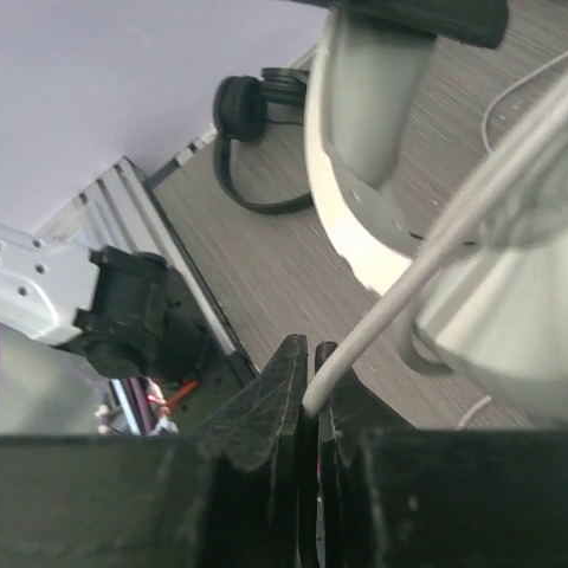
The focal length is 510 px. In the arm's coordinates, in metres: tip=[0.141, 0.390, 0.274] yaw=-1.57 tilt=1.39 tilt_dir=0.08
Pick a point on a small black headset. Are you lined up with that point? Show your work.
Small black headset: pixel (243, 97)
Where the gripper would land if it went straight down: (458, 479)
Error right in the image ≈ -0.157 m
Error up in the image ≈ 0.373 m
Image right, in the arm's axes = (cos(yaw), sin(yaw)) = (cos(-1.57), sin(-1.57)) = (0.001, -1.000)
Image up, in the arm's axes = (-sin(yaw), cos(yaw)) = (1.000, 0.001)
Move = error right × image right + error up × image up = -0.157 × (0.001, -1.000) + 0.373 × (1.000, 0.001) = (0.373, 0.157) m
Goal = tip + move = (0.141, 0.390) + (0.373, 0.157) = (0.514, 0.547) m
Length of the move = √(0.373² + 0.157²) = 0.405 m
Lined up (within 0.02 m)? 0.405 ≥ 0.02, so no
